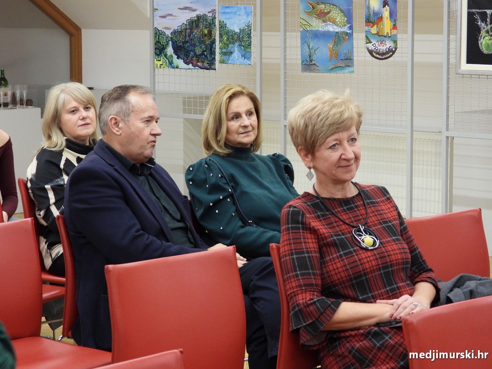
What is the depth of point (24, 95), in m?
9.90
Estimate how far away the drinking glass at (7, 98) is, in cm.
980.0
